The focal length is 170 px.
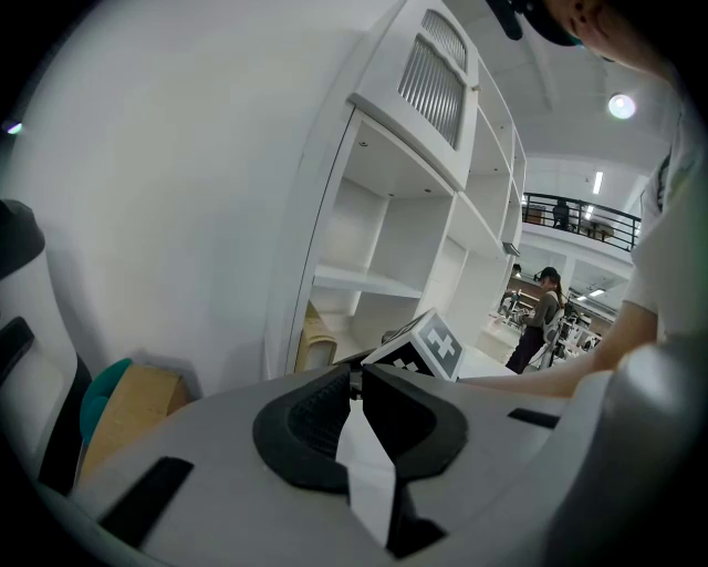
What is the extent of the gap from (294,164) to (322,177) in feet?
0.85

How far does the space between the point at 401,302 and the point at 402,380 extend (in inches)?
13.59

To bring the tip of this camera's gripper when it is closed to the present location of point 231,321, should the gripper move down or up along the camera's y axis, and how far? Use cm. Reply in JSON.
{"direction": "down", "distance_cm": 5.6}

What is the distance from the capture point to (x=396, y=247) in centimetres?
45.3

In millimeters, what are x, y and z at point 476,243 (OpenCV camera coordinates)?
(546, -180, 650)

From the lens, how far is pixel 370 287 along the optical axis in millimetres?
282

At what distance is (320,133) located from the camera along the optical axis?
0.22 meters

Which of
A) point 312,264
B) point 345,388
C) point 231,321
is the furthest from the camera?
point 231,321

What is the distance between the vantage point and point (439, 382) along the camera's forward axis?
0.241 feet

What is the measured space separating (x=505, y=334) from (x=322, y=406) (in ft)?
6.21

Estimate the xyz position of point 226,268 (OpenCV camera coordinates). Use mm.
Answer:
(-326, -36, 359)

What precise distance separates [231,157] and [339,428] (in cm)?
51.5

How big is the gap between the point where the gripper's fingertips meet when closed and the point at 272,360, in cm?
26.1

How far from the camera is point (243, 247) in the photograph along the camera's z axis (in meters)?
0.36

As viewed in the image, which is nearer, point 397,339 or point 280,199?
point 397,339

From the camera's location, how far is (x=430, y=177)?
280mm

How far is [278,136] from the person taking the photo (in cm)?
30.8

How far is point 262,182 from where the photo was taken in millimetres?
335

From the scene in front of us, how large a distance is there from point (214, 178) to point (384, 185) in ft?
1.38

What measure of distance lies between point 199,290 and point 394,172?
55.0cm

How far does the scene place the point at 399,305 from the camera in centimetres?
41.7

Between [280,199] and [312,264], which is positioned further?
[280,199]

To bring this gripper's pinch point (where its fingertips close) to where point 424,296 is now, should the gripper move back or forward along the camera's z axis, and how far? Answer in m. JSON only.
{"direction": "forward", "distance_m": 0.262}

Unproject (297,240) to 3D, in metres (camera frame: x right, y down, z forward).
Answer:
(-0.077, -0.055, 0.208)

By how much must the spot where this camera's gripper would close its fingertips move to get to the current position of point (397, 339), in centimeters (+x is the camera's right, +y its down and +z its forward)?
(3.1, -0.1, 3.6)

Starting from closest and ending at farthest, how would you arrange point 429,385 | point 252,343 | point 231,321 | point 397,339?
point 429,385
point 397,339
point 231,321
point 252,343

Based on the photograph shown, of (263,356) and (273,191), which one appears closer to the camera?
(273,191)
